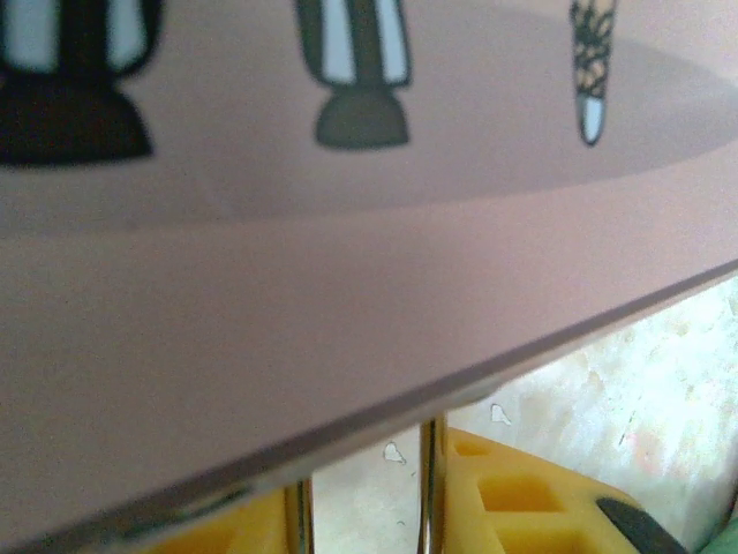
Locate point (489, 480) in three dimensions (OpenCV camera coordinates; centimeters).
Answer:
(2.0, 3.1, 7.1)

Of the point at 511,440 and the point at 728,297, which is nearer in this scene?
the point at 511,440

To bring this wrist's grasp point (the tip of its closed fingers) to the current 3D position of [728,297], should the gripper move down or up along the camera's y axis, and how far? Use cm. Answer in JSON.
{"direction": "up", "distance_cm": 2.3}

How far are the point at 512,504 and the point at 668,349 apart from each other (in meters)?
0.241

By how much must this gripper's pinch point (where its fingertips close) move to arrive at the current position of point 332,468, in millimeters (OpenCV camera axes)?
(-9, 22, 42)

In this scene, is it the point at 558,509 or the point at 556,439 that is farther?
the point at 556,439

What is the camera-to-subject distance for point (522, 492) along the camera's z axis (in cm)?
7.2

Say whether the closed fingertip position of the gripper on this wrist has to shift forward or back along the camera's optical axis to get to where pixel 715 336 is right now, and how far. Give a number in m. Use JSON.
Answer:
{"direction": "forward", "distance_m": 0.205}

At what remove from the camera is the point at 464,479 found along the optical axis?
6.9cm

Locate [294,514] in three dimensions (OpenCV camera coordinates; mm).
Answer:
(-11, 39, 76)

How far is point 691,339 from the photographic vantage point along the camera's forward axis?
0.906 ft

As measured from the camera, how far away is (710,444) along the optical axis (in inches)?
12.93

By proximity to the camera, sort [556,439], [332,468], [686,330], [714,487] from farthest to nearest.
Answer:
[714,487] > [686,330] > [556,439] > [332,468]

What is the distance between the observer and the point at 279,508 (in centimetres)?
6.4

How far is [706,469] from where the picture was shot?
12.99 inches

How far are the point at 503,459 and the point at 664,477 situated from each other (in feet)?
0.949

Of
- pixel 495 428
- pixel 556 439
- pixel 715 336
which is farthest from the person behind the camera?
pixel 715 336

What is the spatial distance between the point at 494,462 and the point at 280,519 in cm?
3.5

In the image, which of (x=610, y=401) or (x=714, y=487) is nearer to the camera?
(x=610, y=401)

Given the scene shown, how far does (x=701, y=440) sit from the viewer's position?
315 millimetres

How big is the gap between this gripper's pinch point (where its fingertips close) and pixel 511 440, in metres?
0.114

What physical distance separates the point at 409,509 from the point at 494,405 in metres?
0.050

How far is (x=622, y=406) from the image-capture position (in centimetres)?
23.8

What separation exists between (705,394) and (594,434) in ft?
0.466

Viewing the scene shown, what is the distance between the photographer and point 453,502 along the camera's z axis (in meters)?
0.063

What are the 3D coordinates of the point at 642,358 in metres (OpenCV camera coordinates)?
(0.152, 0.042, 0.243)

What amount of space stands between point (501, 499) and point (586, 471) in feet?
0.620
